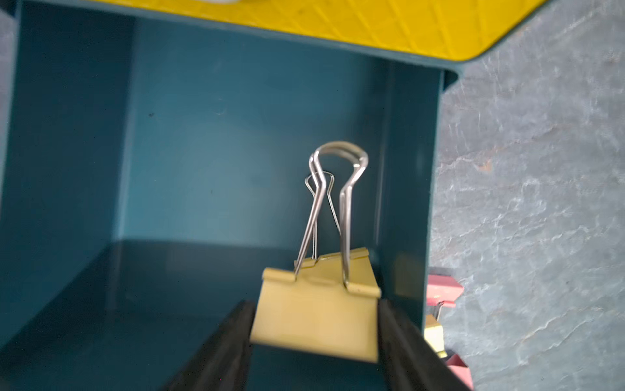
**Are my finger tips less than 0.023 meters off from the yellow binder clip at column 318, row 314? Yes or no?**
Yes

